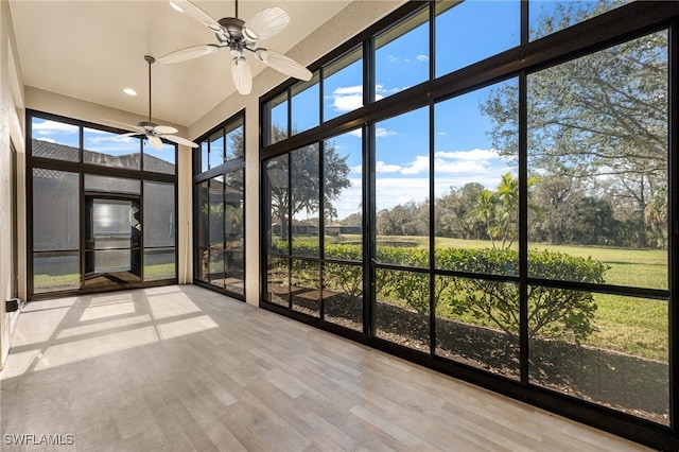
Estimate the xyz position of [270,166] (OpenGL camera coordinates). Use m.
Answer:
(-1.17, 1.01, -4.81)

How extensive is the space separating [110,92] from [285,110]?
12.3ft

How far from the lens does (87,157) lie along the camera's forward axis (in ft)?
19.4

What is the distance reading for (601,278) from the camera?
1.97m

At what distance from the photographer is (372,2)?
10.4 feet

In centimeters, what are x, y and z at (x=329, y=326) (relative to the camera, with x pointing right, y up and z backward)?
(-13, -131, -372)

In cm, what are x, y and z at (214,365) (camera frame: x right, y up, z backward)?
(-122, -137, -279)

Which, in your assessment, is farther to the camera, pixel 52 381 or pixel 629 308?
pixel 52 381

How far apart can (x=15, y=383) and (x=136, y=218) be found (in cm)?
473

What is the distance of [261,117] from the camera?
4.89 metres

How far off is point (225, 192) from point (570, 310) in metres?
5.85

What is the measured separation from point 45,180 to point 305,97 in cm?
541

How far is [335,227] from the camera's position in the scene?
374 cm

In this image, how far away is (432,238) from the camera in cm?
278

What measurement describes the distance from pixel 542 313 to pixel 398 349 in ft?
4.53

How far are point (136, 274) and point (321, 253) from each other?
16.9 ft

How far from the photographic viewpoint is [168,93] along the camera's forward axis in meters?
5.52

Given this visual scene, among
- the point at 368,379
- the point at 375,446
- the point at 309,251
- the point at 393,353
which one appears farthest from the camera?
the point at 309,251

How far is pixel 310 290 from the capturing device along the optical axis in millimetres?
4094

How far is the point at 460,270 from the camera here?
260 cm

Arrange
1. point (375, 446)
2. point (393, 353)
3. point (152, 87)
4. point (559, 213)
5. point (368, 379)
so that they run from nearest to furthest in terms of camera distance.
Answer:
point (375, 446)
point (559, 213)
point (368, 379)
point (393, 353)
point (152, 87)

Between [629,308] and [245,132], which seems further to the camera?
[245,132]

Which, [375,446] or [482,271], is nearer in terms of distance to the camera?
[375,446]
